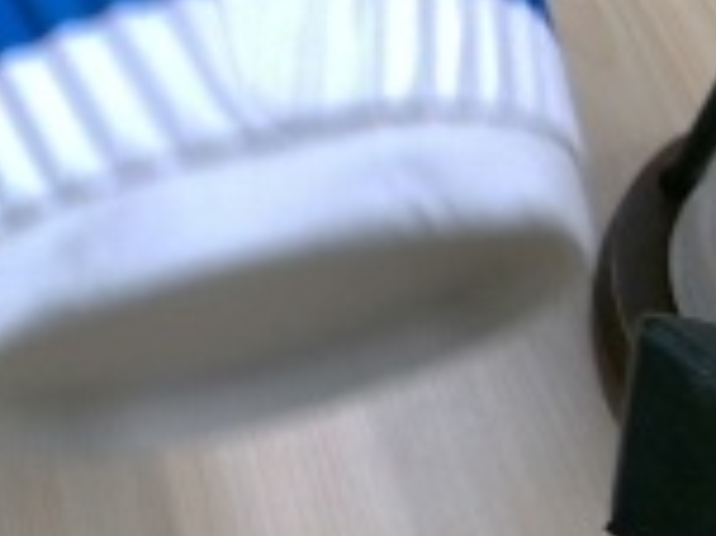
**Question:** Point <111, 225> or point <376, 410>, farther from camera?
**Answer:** Point <376, 410>

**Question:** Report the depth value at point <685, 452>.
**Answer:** About 0.095 metres

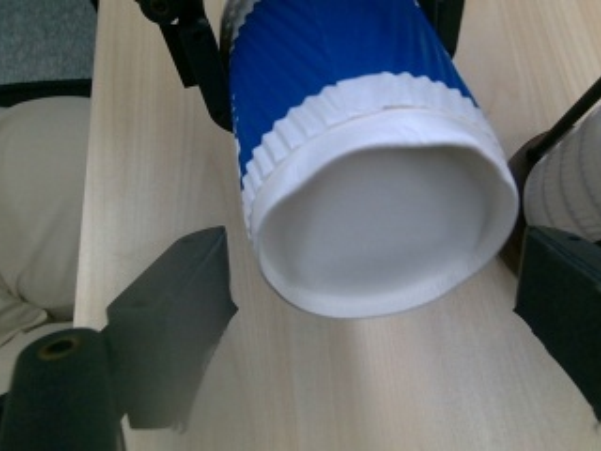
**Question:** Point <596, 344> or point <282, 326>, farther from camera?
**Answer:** Point <282, 326>

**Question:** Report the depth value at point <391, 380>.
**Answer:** About 0.195 metres

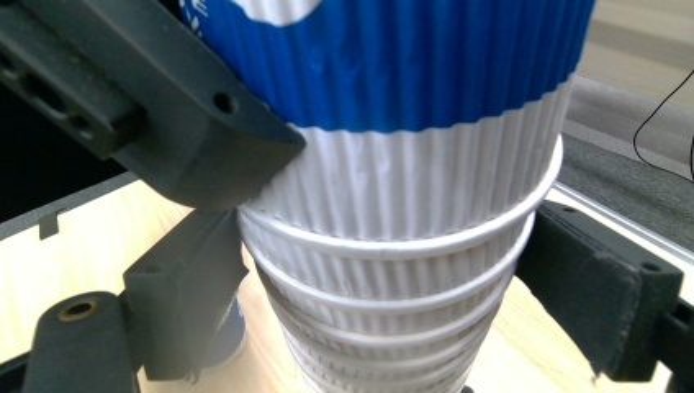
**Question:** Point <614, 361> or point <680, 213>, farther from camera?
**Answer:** Point <680, 213>

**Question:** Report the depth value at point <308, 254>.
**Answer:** About 0.057 metres

